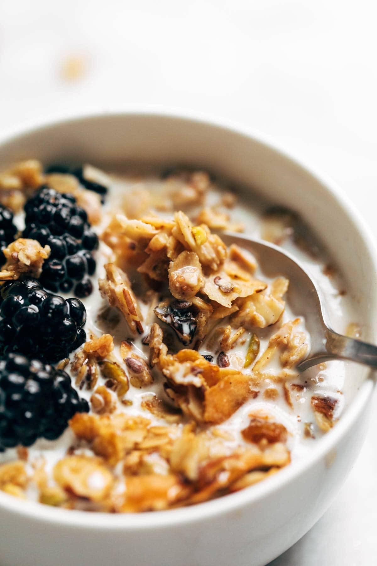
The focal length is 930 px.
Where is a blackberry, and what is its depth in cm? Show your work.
Pixel: (62, 240)
Edges: (45, 186), (81, 296)
Size in the image = sqrt((81 - 45)**2 + (296 - 186)**2) = 116 px
Real size ~ 2.6 cm
Distance from the camera = focal length * real size / size in the image = 930 * 2.6 / 116 = 20.8 cm
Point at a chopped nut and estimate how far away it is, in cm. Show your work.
Pixel: (121, 296)
Edges: (105, 264), (141, 333)
Size in the image = sqrt((141 - 105)**2 + (333 - 264)**2) = 78 px
Real size ~ 1.7 cm
Distance from the camera = focal length * real size / size in the image = 930 * 1.7 / 78 = 20.3 cm
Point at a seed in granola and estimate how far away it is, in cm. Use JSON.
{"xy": [252, 350], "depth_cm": 20.4}
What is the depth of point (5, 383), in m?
0.177
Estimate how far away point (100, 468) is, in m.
0.180
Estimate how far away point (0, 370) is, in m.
0.180
